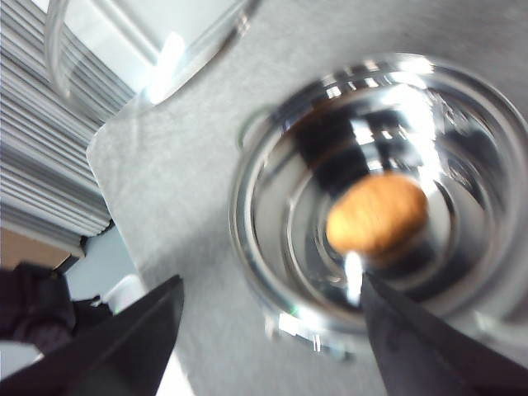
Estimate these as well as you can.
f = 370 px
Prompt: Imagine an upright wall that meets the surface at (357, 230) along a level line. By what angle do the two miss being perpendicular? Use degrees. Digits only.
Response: 30

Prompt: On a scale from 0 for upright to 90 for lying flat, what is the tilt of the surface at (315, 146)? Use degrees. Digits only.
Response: 10

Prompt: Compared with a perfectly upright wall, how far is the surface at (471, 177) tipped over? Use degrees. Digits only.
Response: 11

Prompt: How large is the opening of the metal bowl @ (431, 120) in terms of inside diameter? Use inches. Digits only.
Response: 8.5

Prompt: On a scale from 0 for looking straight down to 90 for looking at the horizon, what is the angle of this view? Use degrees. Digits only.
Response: 36

